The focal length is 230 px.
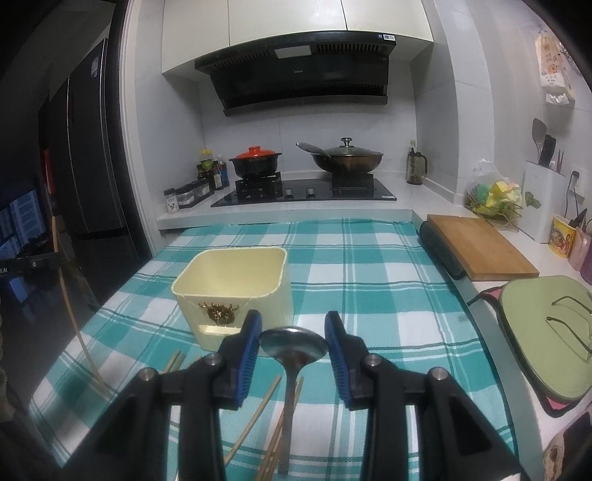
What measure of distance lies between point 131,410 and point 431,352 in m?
0.38

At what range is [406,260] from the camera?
1.715 feet

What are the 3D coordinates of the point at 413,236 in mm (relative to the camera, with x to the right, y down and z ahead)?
(380, -61, 640)

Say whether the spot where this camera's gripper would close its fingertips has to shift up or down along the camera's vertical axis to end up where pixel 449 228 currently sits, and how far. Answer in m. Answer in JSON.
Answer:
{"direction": "up", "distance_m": 0.107}

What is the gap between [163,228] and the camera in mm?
889

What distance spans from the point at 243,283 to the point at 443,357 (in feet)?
1.22

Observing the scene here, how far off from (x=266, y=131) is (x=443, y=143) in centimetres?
93.8

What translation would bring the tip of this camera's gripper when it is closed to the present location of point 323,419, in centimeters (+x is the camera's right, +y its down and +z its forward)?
(3.9, 16.8, 10.0)

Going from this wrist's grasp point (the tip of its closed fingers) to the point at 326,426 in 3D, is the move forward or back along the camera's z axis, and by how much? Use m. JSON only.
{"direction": "forward", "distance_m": 0.090}

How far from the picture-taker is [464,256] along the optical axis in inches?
14.19

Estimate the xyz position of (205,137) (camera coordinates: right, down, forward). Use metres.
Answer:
(-0.545, -0.747, 1.224)

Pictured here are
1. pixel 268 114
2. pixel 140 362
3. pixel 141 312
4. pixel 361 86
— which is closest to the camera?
pixel 140 362

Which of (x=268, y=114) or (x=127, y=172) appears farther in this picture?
(x=268, y=114)

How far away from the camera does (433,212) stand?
0.65 m

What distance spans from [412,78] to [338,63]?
469 millimetres

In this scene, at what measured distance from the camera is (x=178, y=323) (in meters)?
0.40

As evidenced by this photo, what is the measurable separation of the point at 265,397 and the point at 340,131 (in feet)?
4.11

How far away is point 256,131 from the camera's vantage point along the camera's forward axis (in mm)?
1175

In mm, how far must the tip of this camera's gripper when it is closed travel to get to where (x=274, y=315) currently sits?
167

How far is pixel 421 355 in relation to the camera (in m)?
0.29

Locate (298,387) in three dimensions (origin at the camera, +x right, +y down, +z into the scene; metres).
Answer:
(0.009, 0.180, 0.275)

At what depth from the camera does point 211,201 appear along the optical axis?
3.313ft

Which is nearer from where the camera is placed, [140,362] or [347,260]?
[140,362]

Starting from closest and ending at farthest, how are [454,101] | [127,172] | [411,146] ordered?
[454,101]
[127,172]
[411,146]

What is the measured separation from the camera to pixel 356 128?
1077 millimetres

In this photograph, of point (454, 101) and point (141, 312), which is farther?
point (454, 101)

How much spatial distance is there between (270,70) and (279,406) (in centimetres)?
124.1
